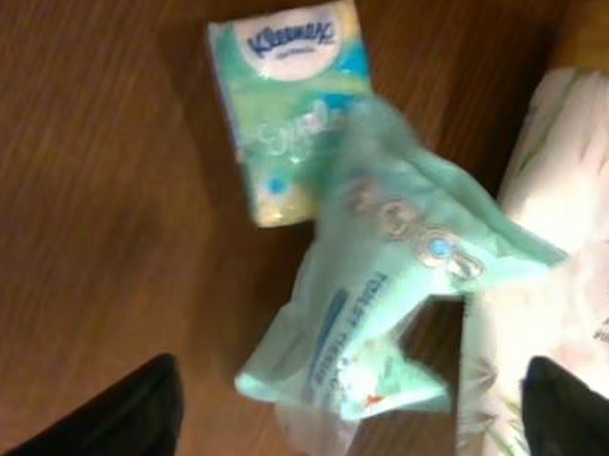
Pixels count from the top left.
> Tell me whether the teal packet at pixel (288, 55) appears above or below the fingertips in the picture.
Above.
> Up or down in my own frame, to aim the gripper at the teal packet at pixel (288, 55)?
up
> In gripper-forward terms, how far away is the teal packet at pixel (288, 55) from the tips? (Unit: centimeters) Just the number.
11.3
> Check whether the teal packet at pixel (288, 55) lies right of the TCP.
No.
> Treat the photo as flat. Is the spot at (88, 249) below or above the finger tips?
Above.
